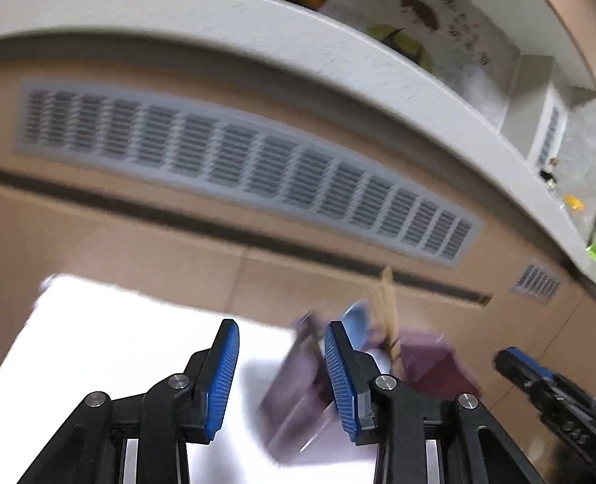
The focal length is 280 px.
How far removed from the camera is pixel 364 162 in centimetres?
27.3

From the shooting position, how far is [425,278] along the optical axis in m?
0.37

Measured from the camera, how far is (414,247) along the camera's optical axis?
336mm

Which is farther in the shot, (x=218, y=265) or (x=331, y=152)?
(x=218, y=265)

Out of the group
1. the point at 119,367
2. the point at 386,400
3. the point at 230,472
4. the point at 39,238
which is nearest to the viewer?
the point at 386,400

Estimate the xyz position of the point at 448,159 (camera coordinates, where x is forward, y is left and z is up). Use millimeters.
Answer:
(289, -177, 96)

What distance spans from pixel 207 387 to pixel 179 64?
0.812ft

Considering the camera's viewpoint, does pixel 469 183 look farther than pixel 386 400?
Yes

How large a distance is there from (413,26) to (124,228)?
974mm

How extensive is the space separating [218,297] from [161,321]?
72 millimetres

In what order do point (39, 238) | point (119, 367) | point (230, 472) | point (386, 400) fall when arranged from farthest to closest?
point (39, 238)
point (119, 367)
point (230, 472)
point (386, 400)

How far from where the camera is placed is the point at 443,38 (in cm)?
69.1

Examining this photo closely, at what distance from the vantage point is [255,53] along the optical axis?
0.19 m

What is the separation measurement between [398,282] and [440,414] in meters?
0.32

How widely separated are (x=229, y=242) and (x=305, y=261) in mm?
89

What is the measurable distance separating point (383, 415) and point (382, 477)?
2.4 cm

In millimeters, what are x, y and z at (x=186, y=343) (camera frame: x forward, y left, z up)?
(269, 116, -106)

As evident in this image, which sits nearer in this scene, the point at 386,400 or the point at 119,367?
the point at 386,400

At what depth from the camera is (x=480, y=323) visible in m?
0.46

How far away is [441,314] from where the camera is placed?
0.41 m

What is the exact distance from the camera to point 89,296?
0.25 m

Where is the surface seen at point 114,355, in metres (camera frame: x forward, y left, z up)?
(0.212, 0.172, -0.107)

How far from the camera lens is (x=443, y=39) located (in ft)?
2.27
